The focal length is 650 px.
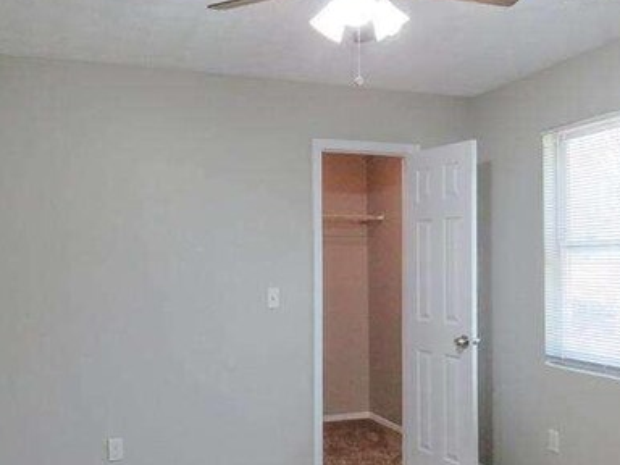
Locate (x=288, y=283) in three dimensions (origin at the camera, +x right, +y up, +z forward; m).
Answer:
(-0.13, -0.30, 3.84)

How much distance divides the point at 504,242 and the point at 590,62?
1160mm

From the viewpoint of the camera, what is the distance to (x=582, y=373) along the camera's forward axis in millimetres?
3374

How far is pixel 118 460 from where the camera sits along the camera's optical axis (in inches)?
136

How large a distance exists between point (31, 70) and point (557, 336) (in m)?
3.18

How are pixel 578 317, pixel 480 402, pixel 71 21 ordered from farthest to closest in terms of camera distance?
pixel 480 402, pixel 578 317, pixel 71 21

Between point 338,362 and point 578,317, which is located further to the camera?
point 338,362

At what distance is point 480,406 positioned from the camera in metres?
4.16

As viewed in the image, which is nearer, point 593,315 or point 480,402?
point 593,315

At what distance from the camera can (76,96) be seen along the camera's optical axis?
11.4ft

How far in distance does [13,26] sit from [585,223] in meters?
3.00

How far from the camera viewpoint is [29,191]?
3.36 meters

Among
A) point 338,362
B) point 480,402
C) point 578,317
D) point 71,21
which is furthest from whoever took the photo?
point 338,362

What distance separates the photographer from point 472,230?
3.60 metres

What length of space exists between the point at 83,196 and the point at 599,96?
2728 millimetres

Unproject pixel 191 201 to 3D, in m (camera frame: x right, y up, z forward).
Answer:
(-0.67, 0.18, 3.65)

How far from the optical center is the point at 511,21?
295cm

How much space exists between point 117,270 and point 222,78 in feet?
4.08

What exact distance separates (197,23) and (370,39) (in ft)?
2.99

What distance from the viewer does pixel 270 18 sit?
288 centimetres

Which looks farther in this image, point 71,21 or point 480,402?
point 480,402

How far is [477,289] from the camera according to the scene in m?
3.84

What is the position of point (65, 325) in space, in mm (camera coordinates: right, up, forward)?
(-1287, -489, 3393)
